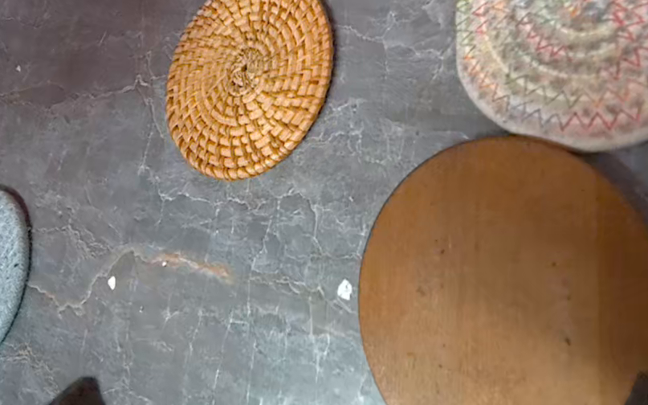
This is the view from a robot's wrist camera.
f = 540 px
1. What distance is the spot at (466, 16) from the camera at? A rough figure will do. Reply in plain English.
That's 22 cm.
2. What distance is the spot at (299, 36) from the camera at? A rough figure will do. Reply in plain English.
That's 26 cm.
3. What distance is the spot at (534, 53) from the camera at? A rough figure will do. Reply in plain English.
That's 20 cm.
4. What distance is the plain brown disc seen at (513, 311) from the camera at? A rough figure will do. Reply in plain English.
That's 19 cm.
